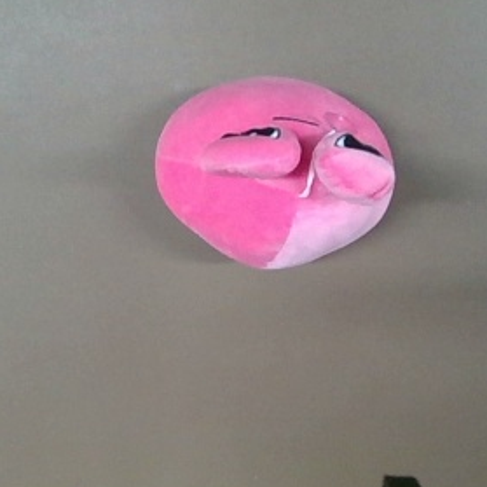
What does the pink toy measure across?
About 17.5 cm.
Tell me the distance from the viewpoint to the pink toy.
About 41.5 cm.
